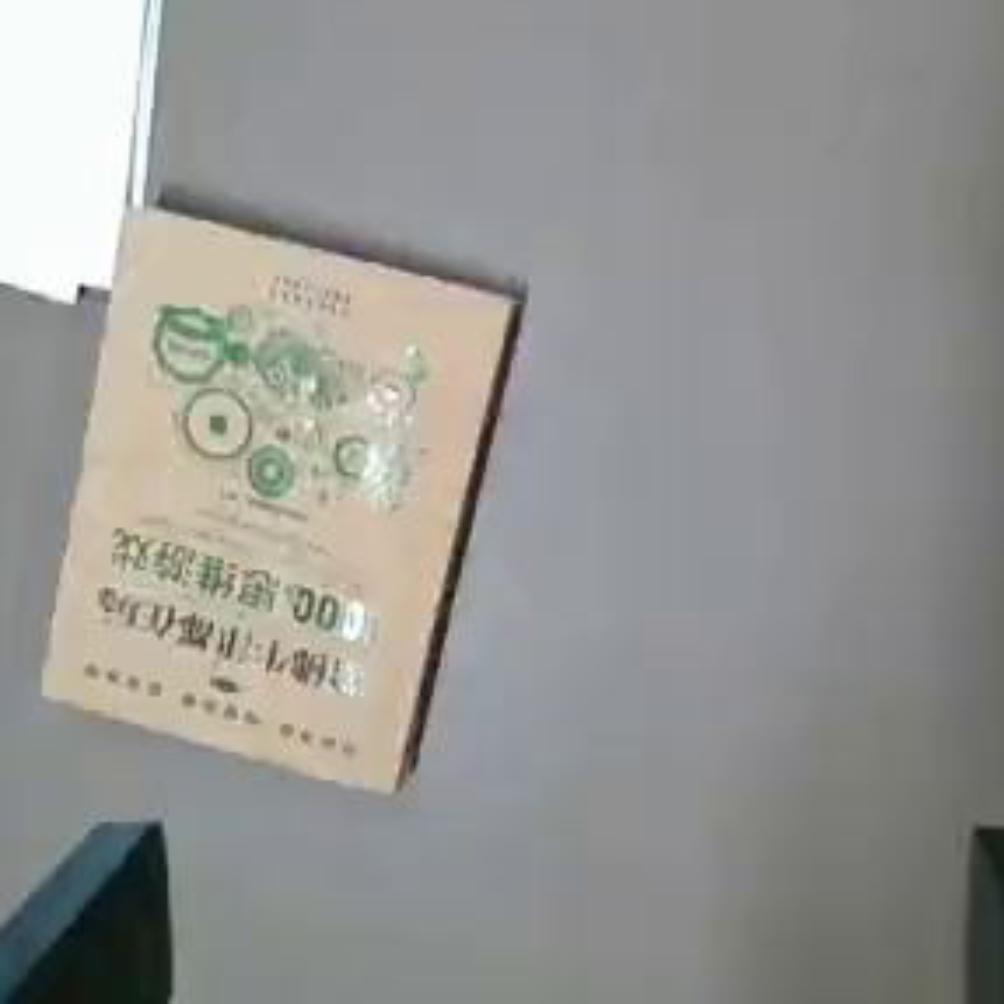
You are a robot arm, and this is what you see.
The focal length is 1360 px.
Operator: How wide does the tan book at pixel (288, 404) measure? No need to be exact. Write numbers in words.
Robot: seventeen centimetres
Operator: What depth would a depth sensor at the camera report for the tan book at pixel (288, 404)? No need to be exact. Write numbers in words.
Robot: fifty-nine centimetres
